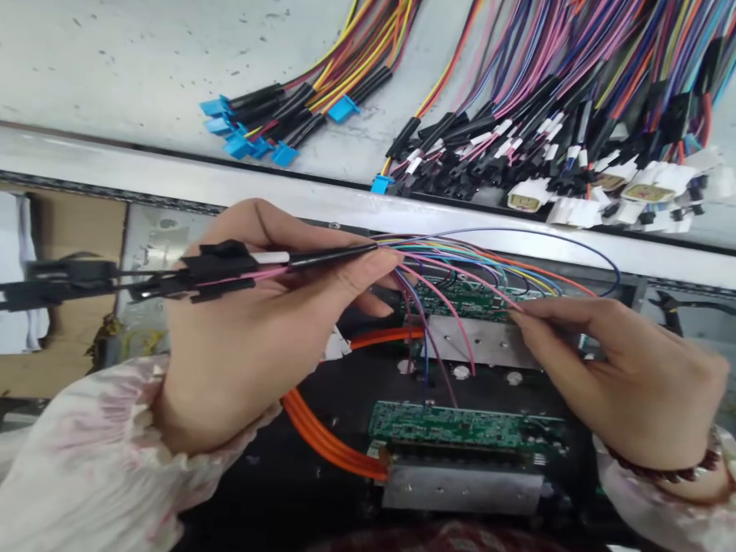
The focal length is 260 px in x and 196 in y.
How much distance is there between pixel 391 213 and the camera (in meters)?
0.191

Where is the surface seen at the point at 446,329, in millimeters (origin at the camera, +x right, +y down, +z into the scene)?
(54, 48, 169)

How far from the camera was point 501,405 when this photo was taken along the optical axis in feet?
0.663

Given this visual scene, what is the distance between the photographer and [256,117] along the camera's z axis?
8.25 inches

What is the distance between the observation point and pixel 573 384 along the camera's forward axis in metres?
0.128

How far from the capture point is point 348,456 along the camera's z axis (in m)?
0.186

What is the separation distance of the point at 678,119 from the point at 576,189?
88mm

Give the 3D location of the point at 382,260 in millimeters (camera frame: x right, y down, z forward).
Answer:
(7, -10, 117)

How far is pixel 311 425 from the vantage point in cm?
18.4

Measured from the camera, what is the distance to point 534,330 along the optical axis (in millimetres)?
144

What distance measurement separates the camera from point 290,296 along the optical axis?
4.23 inches

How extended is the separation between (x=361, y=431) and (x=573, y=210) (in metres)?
0.282

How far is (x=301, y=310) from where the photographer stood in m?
0.102

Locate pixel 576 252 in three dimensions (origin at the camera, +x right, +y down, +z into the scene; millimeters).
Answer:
(171, -26, 193)
